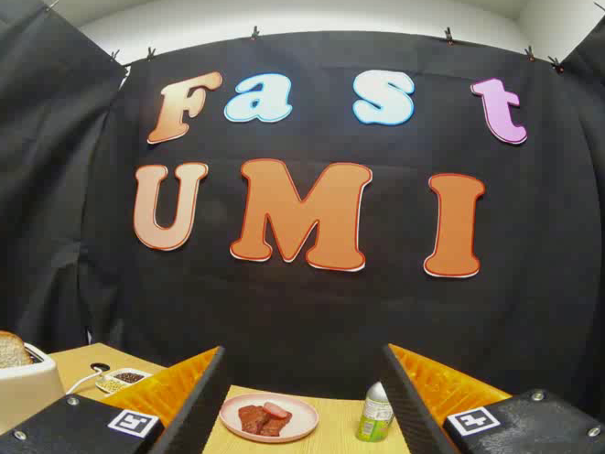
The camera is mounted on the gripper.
Input: The small green-labelled bottle seen at <374, 416> or the pink plate seen at <300, 411>: which one is nearer the camera?
Output: the small green-labelled bottle
Input: Pixel <554, 173> or pixel <432, 392>: which one is nearer the camera?
Output: pixel <432, 392>
Input: Pixel <483, 356> or pixel <345, 448>: which one is nearer the camera?
Output: pixel <345, 448>
Input: From the camera, how far is pixel <311, 353> in centimeters? No need to be exact.
Output: 72 cm
Input: Are the camera and pixel <537, 337> separated by more than 100 cm?
Output: no
